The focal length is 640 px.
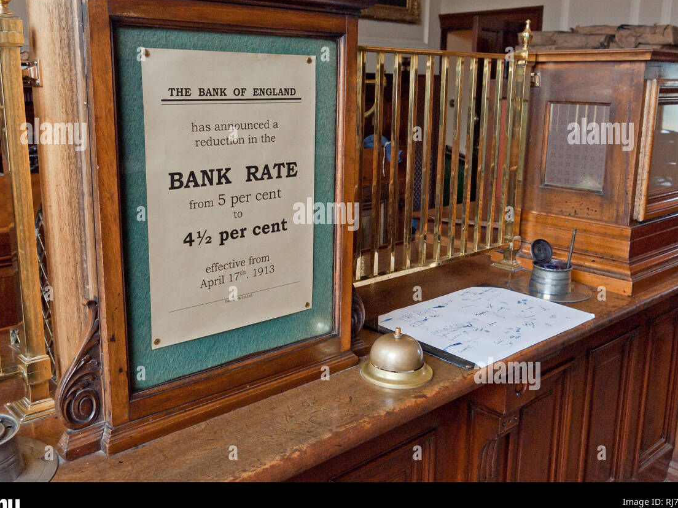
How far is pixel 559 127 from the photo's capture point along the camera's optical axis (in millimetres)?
1808

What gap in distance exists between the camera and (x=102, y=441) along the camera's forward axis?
0.95 metres

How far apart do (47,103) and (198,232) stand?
0.29 m

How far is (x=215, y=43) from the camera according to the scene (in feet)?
3.15

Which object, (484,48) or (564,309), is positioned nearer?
(564,309)

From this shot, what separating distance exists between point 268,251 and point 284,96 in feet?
0.87

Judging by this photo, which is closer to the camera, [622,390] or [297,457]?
[297,457]

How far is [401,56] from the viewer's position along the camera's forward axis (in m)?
1.40

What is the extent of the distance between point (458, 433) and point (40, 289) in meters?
0.93

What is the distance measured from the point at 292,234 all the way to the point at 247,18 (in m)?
0.37

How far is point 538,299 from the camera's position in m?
1.67

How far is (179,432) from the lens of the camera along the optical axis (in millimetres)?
1012

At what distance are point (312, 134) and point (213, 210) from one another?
24 centimetres

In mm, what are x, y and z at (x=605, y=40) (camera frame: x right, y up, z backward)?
(1912, 1530, -4623)

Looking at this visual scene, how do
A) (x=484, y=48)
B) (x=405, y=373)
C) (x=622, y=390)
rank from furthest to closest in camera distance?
(x=484, y=48)
(x=622, y=390)
(x=405, y=373)

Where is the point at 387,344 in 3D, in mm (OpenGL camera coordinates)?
(90, -170, -1215)

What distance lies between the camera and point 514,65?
1.78m

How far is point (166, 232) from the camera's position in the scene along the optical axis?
96cm

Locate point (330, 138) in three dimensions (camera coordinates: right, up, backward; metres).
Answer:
(-0.02, 0.21, -1.16)

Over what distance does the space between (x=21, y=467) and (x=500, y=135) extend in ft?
4.89
